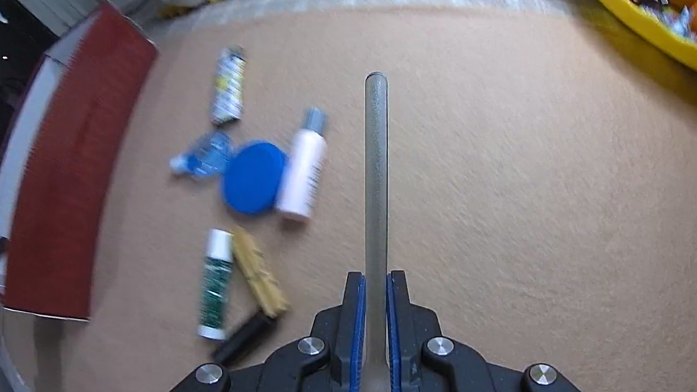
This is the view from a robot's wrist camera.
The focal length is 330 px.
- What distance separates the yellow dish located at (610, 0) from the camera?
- Approximately 0.172 m
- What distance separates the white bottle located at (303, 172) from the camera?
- Approximately 0.194 m
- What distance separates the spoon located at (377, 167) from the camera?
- Approximately 0.124 m
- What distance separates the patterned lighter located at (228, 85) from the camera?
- Approximately 0.243 m
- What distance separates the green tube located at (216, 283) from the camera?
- Approximately 0.188 m
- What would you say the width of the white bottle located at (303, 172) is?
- Approximately 0.022 m
